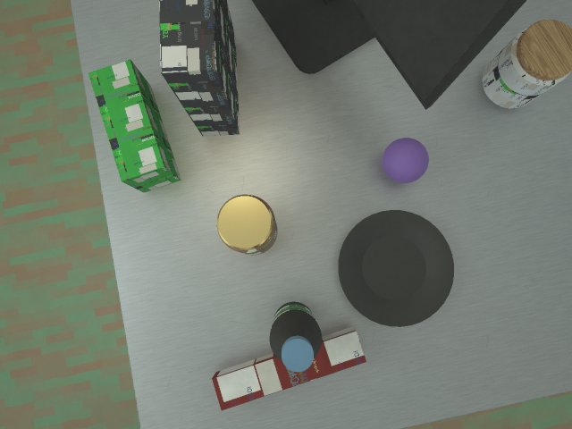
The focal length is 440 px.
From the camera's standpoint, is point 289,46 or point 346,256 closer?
point 346,256

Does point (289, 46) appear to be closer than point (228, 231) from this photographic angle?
No

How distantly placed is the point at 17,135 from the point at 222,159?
1.206 m

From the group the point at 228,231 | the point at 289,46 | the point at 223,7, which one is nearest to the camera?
the point at 228,231

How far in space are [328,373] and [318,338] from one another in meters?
0.132

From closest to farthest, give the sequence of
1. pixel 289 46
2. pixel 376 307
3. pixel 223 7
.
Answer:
1. pixel 223 7
2. pixel 376 307
3. pixel 289 46

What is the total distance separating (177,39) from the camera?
1.475 feet

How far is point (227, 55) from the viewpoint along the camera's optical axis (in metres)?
0.557

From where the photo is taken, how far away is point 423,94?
1.787ft

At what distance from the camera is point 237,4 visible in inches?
27.23

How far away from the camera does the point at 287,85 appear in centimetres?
67.6

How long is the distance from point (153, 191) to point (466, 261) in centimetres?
47.8

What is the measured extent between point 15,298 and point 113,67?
3.904 feet

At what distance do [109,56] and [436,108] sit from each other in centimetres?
51.3

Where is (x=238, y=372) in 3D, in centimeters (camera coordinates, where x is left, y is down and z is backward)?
(6.5, 21.3, -59.0)

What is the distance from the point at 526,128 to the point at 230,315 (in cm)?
52.9

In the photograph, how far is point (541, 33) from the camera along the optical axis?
1.857 feet

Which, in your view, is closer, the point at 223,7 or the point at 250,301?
the point at 223,7

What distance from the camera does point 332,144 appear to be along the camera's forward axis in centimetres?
66.5

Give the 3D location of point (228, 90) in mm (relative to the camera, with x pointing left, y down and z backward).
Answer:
(72, -154, -545)

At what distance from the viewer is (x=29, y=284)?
1.454 metres

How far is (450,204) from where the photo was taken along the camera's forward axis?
0.654 metres

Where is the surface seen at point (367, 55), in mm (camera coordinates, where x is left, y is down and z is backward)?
(-127, -247, -681)
